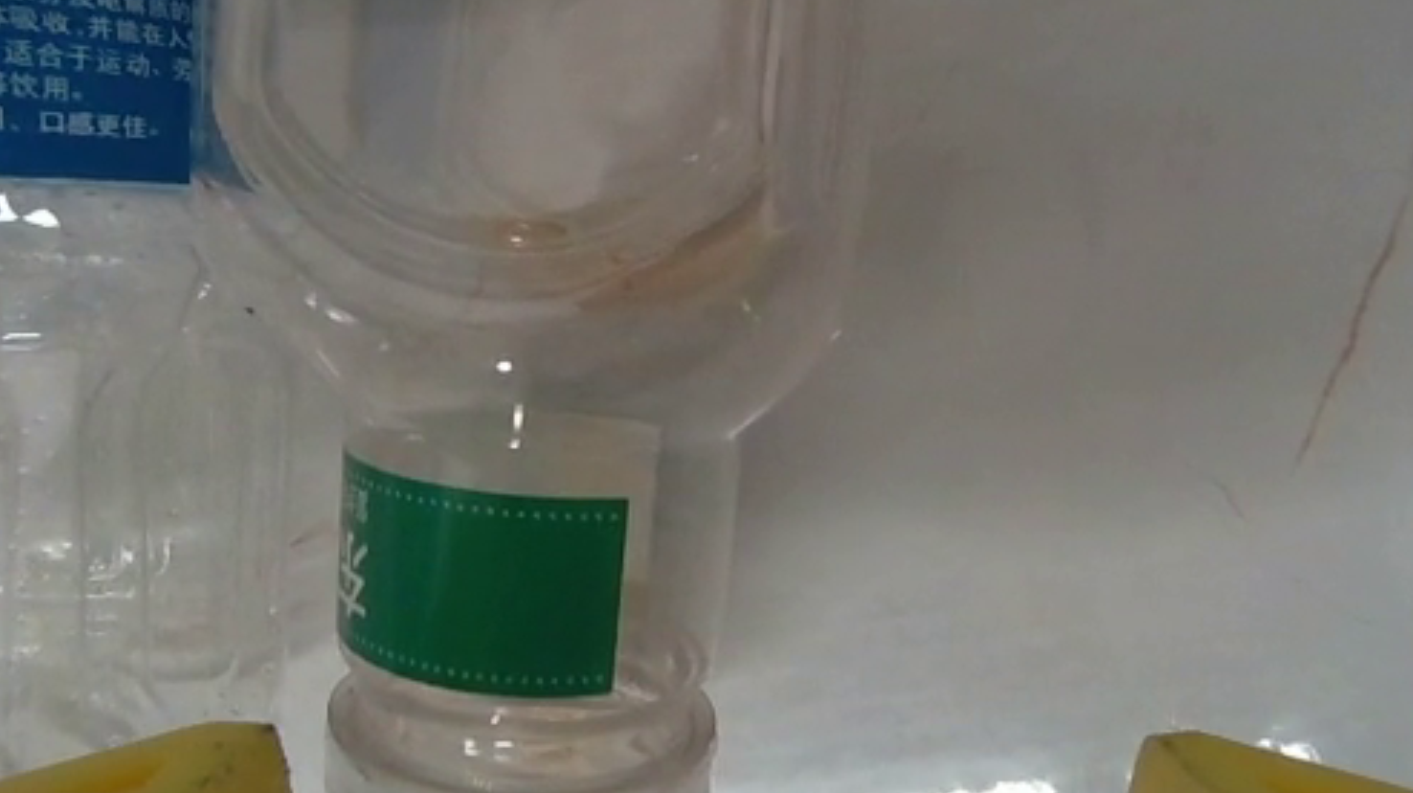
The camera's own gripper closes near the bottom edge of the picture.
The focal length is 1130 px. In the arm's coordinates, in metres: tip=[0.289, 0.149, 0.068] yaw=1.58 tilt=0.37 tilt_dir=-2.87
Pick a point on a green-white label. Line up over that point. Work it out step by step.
Green-white label: pixel (478, 593)
Where the gripper would land: (747, 595)
Offset right in the picture ≈ -0.021 m
Offset up in the picture ≈ 0.014 m
Picture right, in the arm's axes = (cos(yaw), sin(yaw)) = (cos(1.58), sin(1.58)) = (-0.009, 1.000)
Picture up, in the arm's axes = (-sin(yaw), cos(yaw)) = (-1.000, -0.009)
Move = offset right × picture right + offset up × picture up = -0.021 × (-0.009, 1.000) + 0.014 × (-1.000, -0.009) = (-0.014, -0.021) m
Goal = tip + move = (0.289, 0.149) + (-0.014, -0.021) = (0.275, 0.128) m
Length of the move = √((-0.014)² + (-0.021)²) = 0.025 m
Lined up already (within 0.02 m)? 0.025 ≥ 0.02, so no
